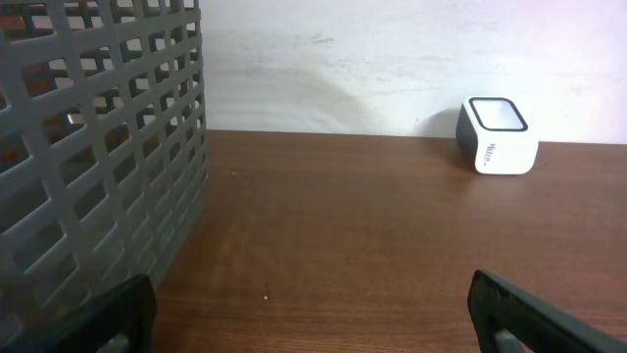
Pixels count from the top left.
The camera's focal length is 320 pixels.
Prompt: Range to pixel [340, 219], in inches?
Response: The camera is 15.8 in from pixel [340, 219].

Prompt: How far away from the viewer does pixel [195, 69] sit, in inches?
Response: Roughly 12.1 in.

Prompt: Estimate the camera's range to pixel [289, 206]. Answer in inches.
Response: 16.7 in, roughly.

Prompt: Work out how far the scanner @ [498, 135] is from the camera's viewpoint. Answer in inches.
Response: It's roughly 18.7 in from the lens.

Prompt: pixel [211, 139] further than 50 in from cam
Response: no

Prompt: Distance to pixel [373, 35] exceeds distance to pixel [284, 305] by how much, in inches?
Response: Something like 9.8 in.

